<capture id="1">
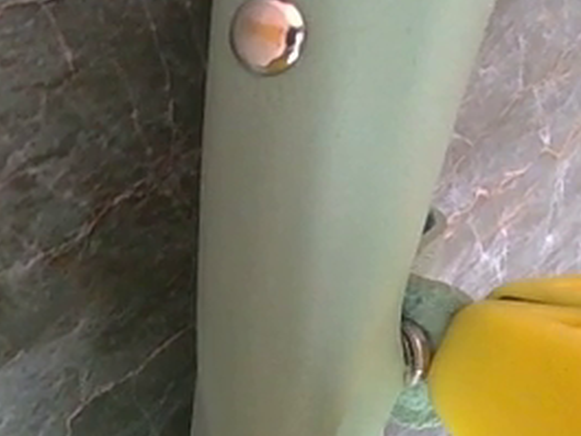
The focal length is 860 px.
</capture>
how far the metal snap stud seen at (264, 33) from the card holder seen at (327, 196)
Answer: 1.5 centimetres
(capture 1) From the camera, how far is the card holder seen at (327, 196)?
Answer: 7.8 centimetres
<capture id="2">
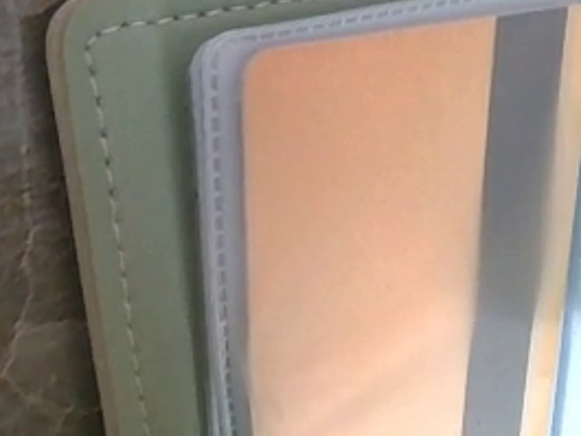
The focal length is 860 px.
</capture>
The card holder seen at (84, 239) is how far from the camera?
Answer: 8.8 centimetres
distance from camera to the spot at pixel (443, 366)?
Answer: 12.8 centimetres
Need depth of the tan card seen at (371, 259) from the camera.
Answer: 11.2 centimetres
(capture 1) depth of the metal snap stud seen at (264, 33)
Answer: 7.4 centimetres
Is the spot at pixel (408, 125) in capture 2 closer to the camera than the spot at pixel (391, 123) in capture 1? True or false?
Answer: false
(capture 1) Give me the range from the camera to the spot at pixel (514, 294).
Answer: 11.9 centimetres
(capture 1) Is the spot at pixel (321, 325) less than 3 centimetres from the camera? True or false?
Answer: false
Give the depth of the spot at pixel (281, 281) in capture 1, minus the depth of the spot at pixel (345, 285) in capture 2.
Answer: -3.2 centimetres
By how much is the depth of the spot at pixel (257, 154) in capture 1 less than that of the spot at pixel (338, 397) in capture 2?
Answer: 3.9 centimetres
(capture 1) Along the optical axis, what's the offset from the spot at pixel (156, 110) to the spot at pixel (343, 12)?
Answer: -3.6 centimetres
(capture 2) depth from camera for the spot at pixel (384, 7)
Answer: 10.2 centimetres
